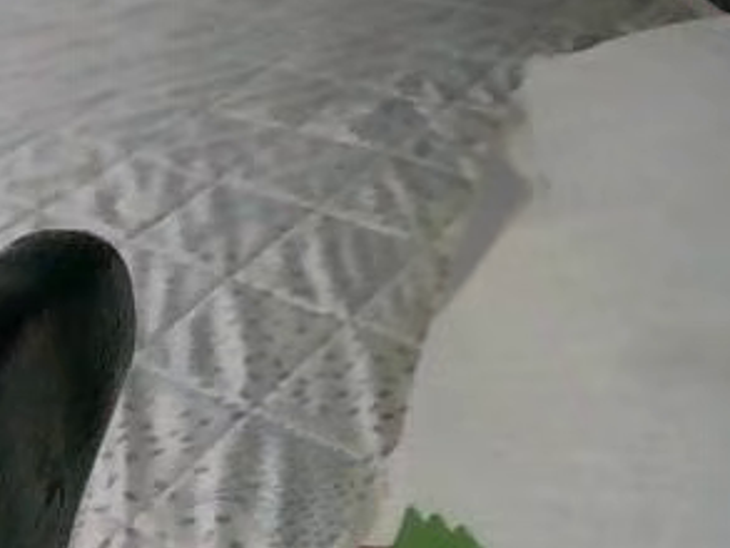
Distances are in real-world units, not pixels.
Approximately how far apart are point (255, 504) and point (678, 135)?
280 mm

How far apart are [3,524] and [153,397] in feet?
1.755

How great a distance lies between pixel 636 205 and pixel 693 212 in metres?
0.028

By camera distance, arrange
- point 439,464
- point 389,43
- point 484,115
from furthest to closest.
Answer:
point 389,43 > point 484,115 > point 439,464

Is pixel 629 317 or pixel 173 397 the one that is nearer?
pixel 629 317

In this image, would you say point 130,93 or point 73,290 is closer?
point 73,290

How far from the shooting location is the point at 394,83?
2.901 ft

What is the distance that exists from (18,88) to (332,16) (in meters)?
0.306

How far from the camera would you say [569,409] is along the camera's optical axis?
372mm

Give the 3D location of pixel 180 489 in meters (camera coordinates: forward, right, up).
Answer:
(0.542, -0.096, -0.112)

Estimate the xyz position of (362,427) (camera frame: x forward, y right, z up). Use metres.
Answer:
(0.568, -0.001, -0.084)

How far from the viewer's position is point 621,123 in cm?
52.2

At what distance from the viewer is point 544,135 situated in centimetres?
56.6

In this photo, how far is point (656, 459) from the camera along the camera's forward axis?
341 millimetres

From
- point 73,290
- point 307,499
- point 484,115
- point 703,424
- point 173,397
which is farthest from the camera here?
point 484,115

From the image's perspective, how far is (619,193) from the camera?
46.4 cm

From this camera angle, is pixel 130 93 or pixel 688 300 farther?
pixel 130 93

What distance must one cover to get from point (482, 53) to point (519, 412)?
0.588 m

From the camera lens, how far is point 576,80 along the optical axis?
2.008 ft

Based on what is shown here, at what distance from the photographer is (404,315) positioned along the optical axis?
640 mm

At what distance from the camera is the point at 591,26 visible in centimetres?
94.1

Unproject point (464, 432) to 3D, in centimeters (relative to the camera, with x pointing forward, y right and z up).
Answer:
(39.2, 3.8, -6.0)

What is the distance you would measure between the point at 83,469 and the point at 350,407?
48.8 centimetres
